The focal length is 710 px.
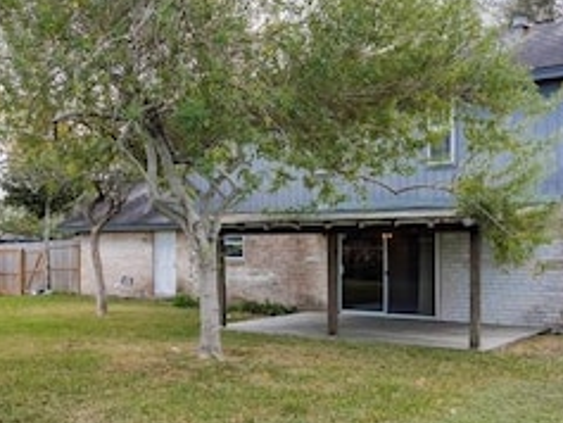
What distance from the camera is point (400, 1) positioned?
7910 millimetres

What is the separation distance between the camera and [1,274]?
2119 centimetres

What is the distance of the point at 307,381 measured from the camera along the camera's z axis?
317 inches

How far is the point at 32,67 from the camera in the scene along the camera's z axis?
741cm

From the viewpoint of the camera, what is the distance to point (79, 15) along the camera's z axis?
24.5 feet

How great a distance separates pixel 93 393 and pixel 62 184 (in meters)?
9.15

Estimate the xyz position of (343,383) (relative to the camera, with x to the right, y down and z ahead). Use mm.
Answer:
(640, 1914, 7937)

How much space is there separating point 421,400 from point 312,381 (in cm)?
135

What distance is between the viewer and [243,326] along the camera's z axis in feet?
42.3

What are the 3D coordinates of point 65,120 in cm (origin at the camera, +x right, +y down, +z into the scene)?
(-261, -109, 827)

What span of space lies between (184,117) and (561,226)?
23.4ft

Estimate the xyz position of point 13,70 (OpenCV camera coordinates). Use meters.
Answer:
(-2.98, -1.56, 7.58)

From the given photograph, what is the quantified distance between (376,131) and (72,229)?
43.4 ft

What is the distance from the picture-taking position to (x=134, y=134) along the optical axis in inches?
374

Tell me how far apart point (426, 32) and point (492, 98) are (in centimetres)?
136

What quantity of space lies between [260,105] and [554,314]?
23.4 ft

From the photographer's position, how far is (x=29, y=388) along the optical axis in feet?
23.9

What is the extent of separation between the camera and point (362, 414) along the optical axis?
655 cm
